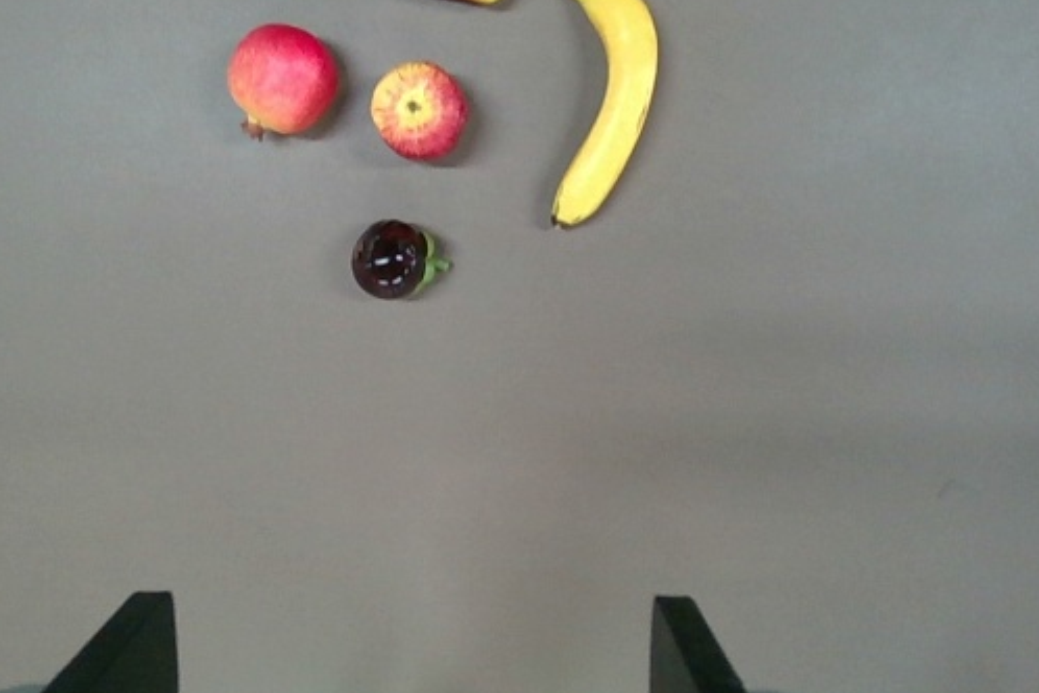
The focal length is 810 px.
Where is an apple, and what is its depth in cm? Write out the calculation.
Position in the image: (418, 109)
Endpoints: (385, 75), (454, 145)
Apparent span = √((454 - 385)² + (145 - 75)²) = 98 px
Real span ≈ 6.9 cm
Distance from the camera = focal length · real span / apparent span = 810 · 6.9 / 98 = 57.0 cm
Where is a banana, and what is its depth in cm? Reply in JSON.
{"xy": [616, 11], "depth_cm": 57.8}
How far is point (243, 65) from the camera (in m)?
0.58
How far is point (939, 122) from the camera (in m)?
0.61
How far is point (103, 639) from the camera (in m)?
0.13
